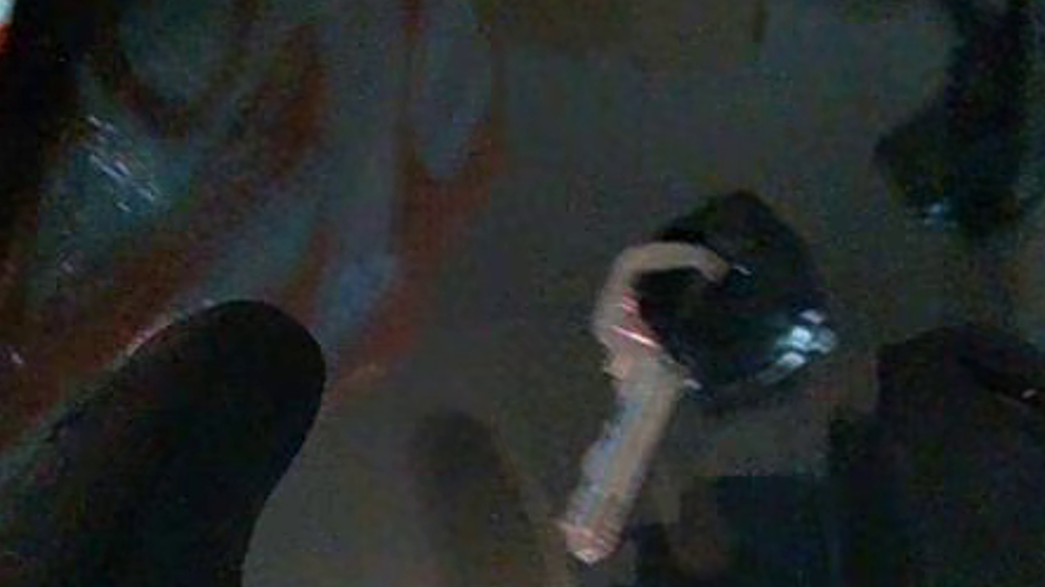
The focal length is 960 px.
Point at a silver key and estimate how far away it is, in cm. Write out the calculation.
Location: (649, 380)
Edge pixels: (576, 556), (674, 244)
Size in the image = √((674 − 576)² + (556 − 244)²) = 327 px
Physical size ≈ 5.1 cm
Distance = focal length × physical size ÷ size in the image = 960 × 5.1 ÷ 327 = 15.0 cm
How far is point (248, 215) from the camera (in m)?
0.179
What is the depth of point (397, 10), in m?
0.176
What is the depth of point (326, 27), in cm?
18.0
